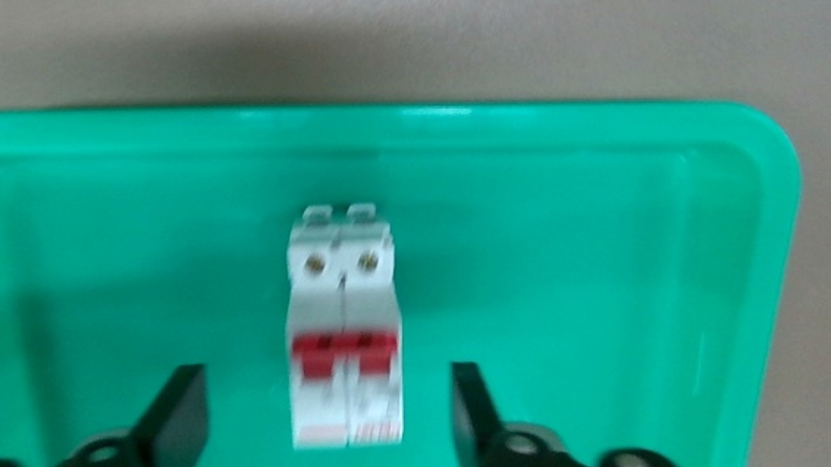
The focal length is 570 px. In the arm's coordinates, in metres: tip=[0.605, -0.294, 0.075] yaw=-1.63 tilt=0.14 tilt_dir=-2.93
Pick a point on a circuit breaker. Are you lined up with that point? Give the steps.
Circuit breaker: at (345, 326)
Where the gripper would land: (327, 368)
Error right in the picture: about 0.006 m
Error up in the picture: about 0.012 m
Picture right, in the arm's axes = (cos(yaw), sin(yaw)) = (cos(-1.63), sin(-1.63)) = (-0.059, -0.998)
Picture up, in the arm's axes = (-sin(yaw), cos(yaw)) = (0.998, -0.059)
Move = error right * picture right + error up * picture up = 0.006 * (-0.059, -0.998) + 0.012 * (0.998, -0.059) = (0.012, -0.007) m
New position = tip + move = (0.605, -0.294) + (0.012, -0.007) = (0.617, -0.301) m
Length of the move = sqrt(0.012^2 + (-0.007)^2) = 0.014 m
Lined up (within 0.02 m)? 0.014 < 0.02, so yes
